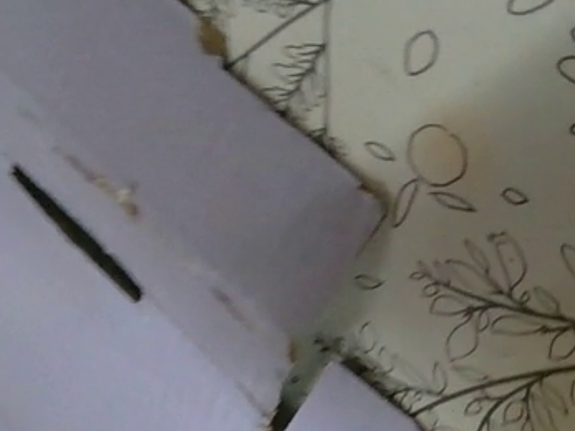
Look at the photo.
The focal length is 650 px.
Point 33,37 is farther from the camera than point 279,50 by 3 cm.
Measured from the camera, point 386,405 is 12 cm away.
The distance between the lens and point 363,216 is 10 cm.
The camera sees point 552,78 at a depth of 7 cm.
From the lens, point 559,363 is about 9 cm away.
